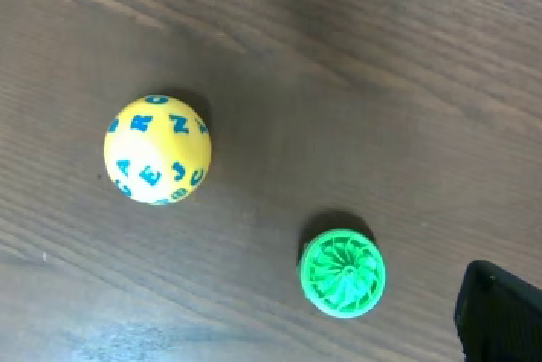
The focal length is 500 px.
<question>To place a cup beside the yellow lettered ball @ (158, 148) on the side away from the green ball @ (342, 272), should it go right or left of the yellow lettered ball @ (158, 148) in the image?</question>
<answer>Left</answer>
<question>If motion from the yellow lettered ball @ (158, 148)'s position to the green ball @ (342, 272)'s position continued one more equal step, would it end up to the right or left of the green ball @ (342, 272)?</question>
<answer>Right</answer>
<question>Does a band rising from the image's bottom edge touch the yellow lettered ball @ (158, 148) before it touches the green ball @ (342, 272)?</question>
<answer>No</answer>
